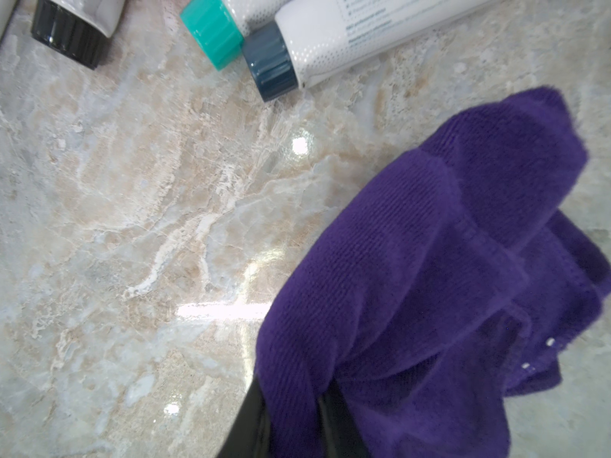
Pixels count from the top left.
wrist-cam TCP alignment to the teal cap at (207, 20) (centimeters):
4.4 left / 11.5 up
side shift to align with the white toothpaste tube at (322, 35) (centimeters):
0.8 right
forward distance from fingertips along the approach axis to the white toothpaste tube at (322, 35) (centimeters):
7.7
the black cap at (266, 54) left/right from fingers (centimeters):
1.7 left
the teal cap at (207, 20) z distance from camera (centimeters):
11.6
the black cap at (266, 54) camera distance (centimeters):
11.5
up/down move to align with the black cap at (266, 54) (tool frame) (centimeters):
10.2 up
